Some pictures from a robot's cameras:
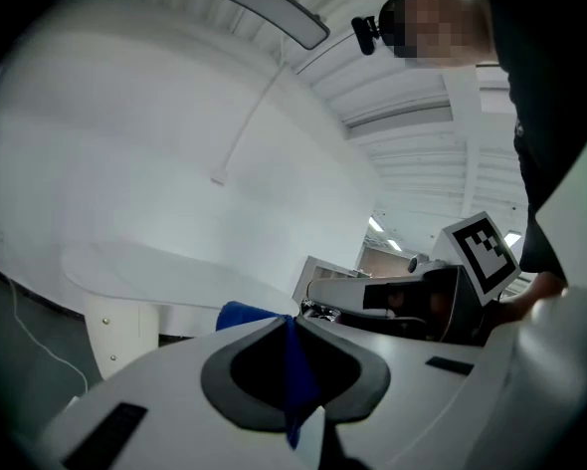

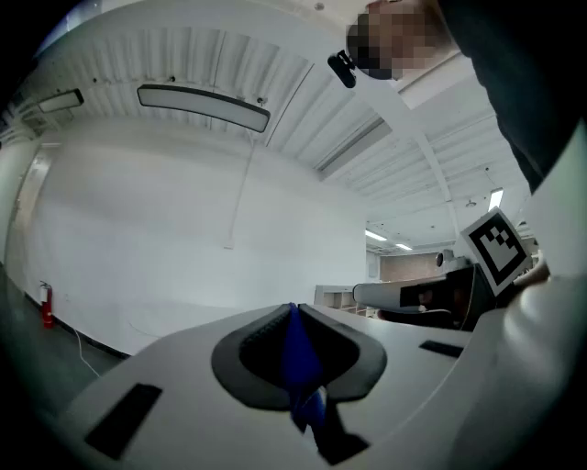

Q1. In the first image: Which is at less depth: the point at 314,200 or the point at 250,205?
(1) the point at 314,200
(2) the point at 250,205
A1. (2)

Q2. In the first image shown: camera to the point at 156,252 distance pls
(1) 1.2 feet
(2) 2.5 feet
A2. (2)

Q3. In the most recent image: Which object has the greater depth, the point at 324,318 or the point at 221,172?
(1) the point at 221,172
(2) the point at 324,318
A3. (1)

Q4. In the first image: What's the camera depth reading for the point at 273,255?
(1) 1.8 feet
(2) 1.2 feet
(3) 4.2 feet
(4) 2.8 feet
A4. (3)

